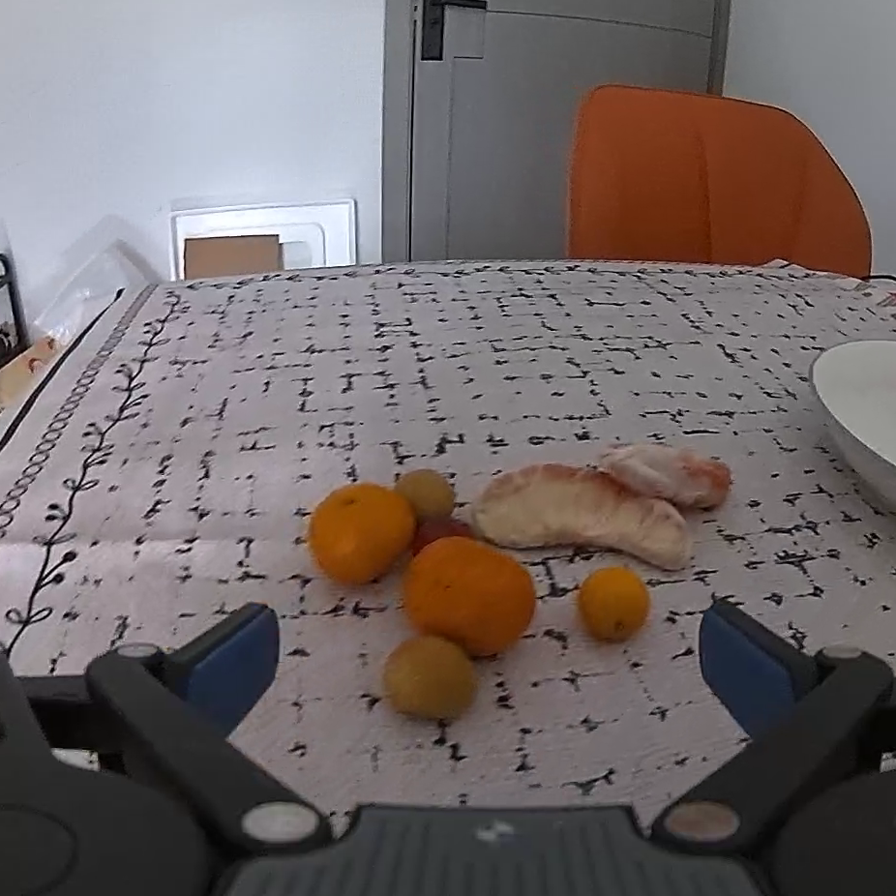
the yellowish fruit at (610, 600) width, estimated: 0.024 meters
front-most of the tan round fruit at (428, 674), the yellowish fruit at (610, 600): The tan round fruit
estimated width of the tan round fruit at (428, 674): 0.028 meters
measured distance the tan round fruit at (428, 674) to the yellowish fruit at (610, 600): 0.068 meters
